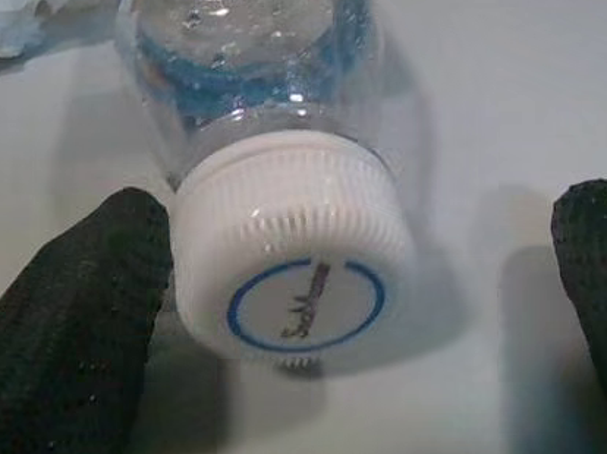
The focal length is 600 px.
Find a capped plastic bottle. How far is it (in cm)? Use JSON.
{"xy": [258, 158], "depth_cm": 7.0}
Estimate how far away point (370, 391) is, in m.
0.093
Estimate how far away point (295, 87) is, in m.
0.092
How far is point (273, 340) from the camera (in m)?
0.077
